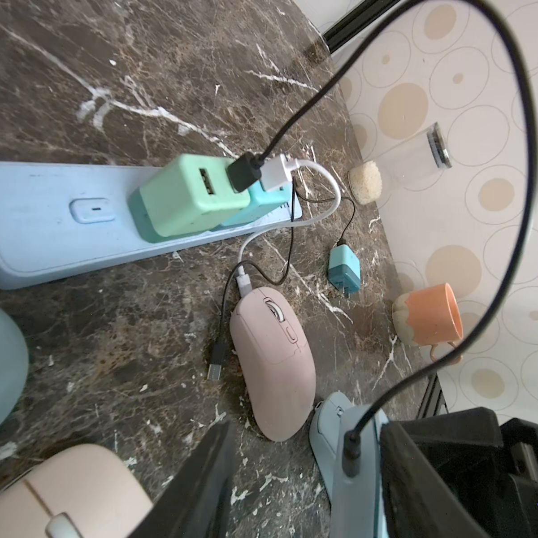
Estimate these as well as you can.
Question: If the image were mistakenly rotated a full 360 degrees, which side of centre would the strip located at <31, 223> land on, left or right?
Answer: left

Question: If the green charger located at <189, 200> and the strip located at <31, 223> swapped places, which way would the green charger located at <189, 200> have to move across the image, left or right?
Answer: left

